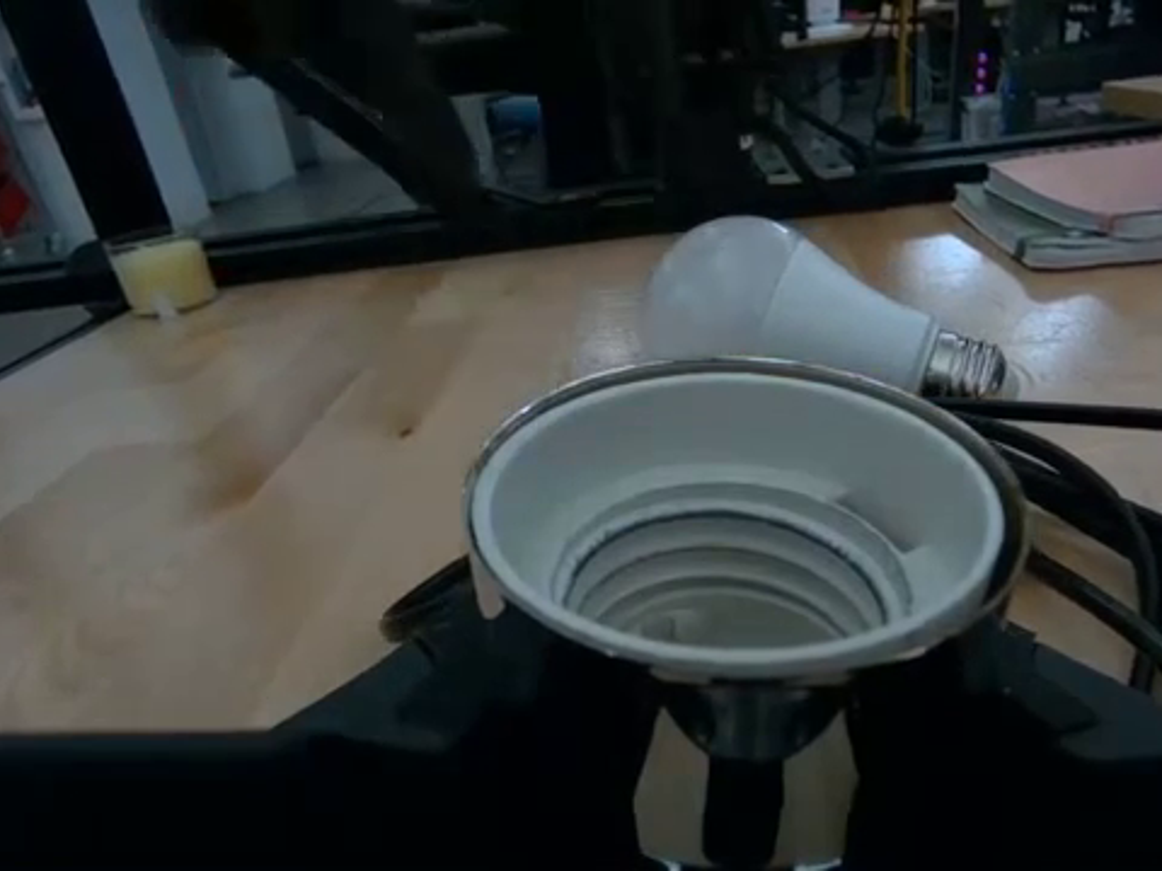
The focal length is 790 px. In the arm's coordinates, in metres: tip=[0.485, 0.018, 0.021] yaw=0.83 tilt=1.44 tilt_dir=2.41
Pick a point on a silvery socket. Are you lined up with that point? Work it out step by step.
Silvery socket: pixel (741, 562)
Going straight down, the gripper lands at: (691, 571)
Error right in the image ≈ 0.008 m
Error up in the image ≈ 0.002 m
Image right, in the arm's axes = (cos(yaw), sin(yaw)) = (cos(0.83), sin(0.83)) = (0.675, 0.738)
Image up, in the arm's axes = (-sin(yaw), cos(yaw)) = (-0.738, 0.675)
Move = error right * image right + error up * image up = 0.008 * (0.675, 0.738) + 0.002 * (-0.738, 0.675) = (0.004, 0.007) m
Goal = tip + move = (0.485, 0.018) + (0.004, 0.007) = (0.489, 0.025) m
Distance to move = sqrt(0.004^2 + 0.007^2) = 0.008 m
Lined up (within 0.02 m)? 0.008 < 0.02, so yes
